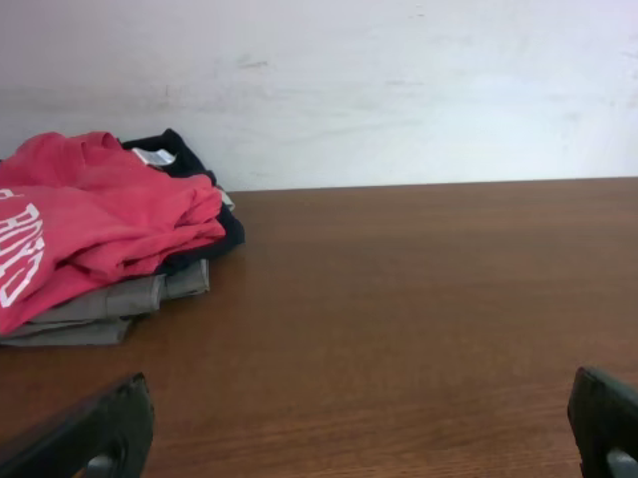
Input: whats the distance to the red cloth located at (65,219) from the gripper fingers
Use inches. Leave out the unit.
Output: 14.0
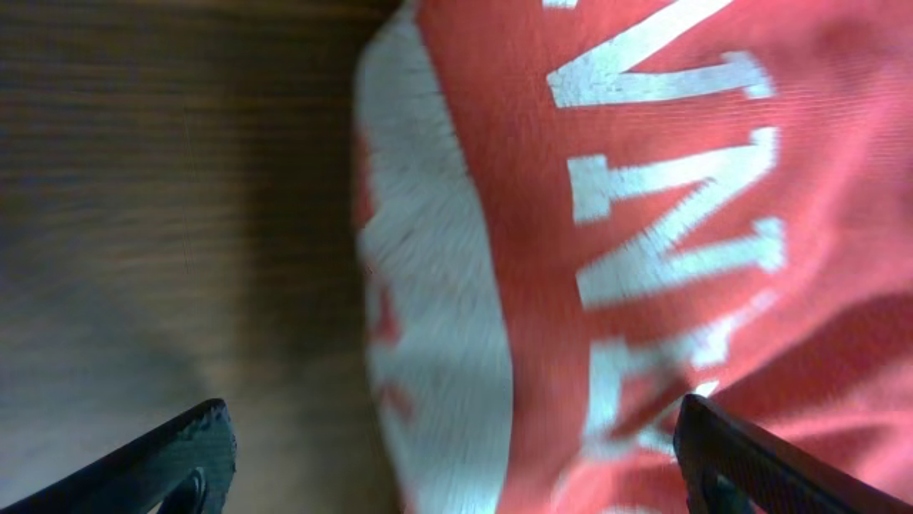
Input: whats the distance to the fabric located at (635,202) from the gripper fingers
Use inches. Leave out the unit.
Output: 2.2
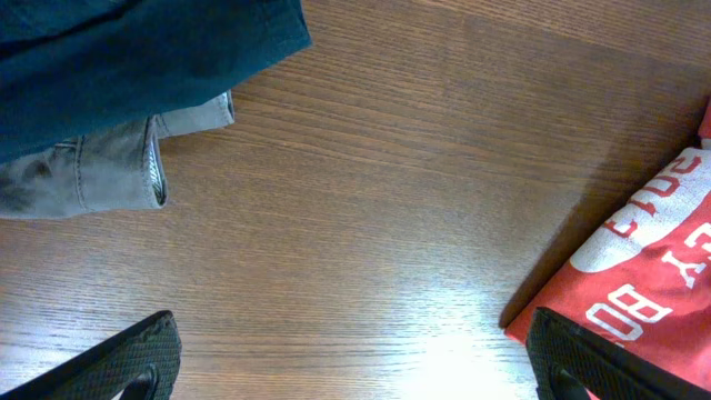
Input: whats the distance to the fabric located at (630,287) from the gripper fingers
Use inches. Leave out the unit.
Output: 10.8
